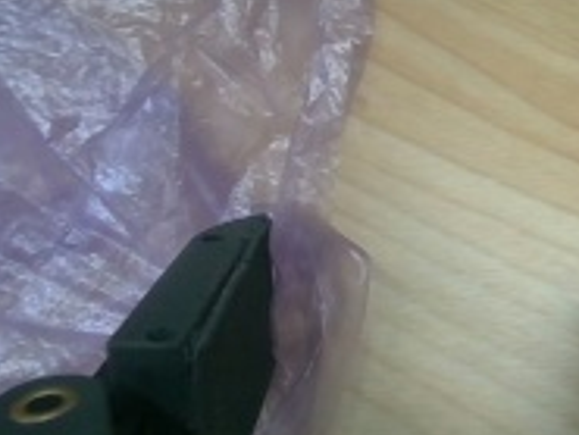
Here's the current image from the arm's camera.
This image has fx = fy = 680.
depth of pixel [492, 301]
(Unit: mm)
110
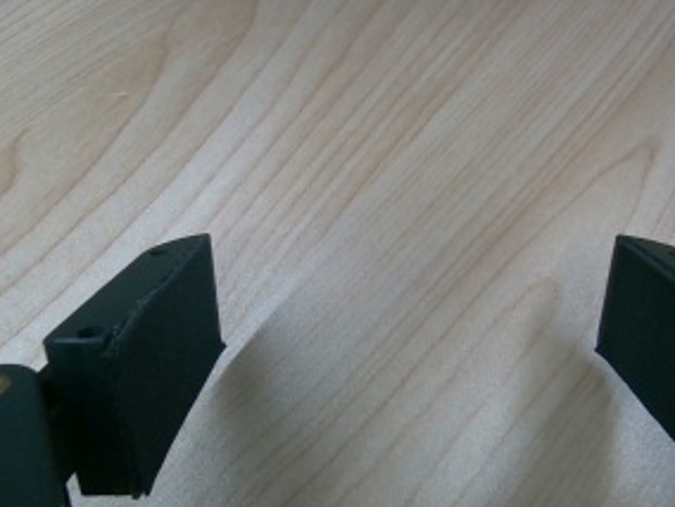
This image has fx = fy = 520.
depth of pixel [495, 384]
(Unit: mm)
106
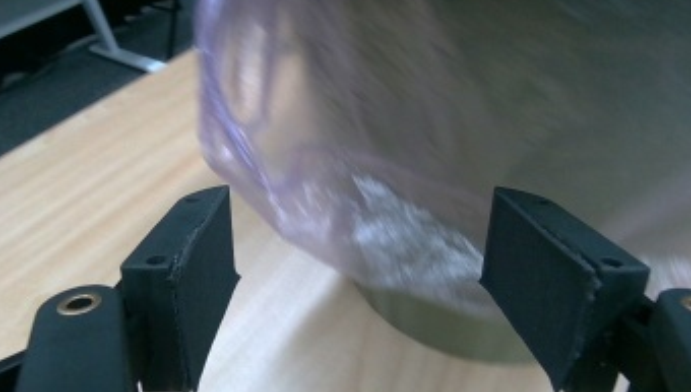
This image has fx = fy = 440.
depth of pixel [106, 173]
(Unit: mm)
334
